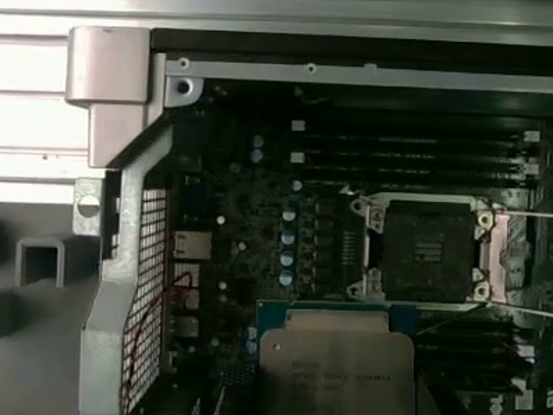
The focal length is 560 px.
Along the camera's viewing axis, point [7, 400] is 0.397 m out.
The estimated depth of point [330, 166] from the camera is 0.358 m.
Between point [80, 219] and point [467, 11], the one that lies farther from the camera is point [467, 11].
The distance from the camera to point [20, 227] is 0.392 m.
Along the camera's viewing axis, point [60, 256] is 0.351 m out.
